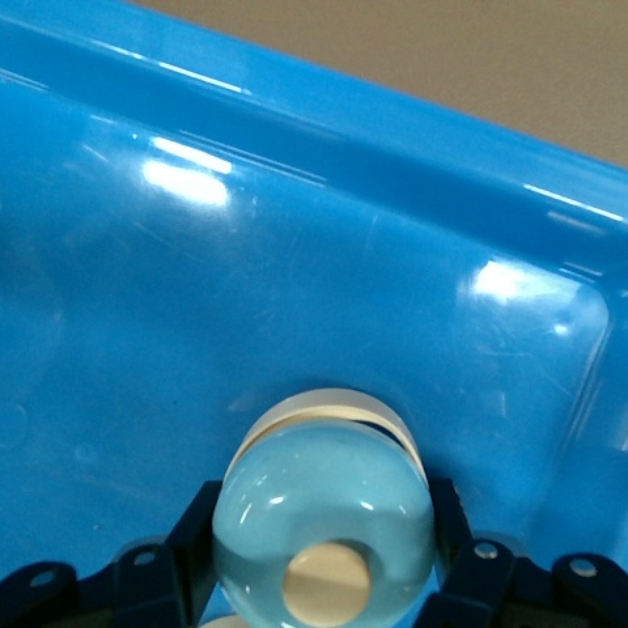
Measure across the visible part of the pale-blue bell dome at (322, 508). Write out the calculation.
Physical size ≈ 5.3 cm
Opposite edges: (215, 508), (432, 508)
Size in pixels = 432 - 215 = 217 px
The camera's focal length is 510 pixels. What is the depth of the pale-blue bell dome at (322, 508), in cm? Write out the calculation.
Distance = focal length × physical size / size in pixels = 510 × 5.3 / 217 = 12.5 cm
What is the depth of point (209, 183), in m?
0.16
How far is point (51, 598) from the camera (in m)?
0.10
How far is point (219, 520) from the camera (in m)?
0.12
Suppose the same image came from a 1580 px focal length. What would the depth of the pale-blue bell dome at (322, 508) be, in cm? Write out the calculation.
Distance = focal length × physical size / size in pixels = 1580 × 5.3 / 217 = 38.6 cm
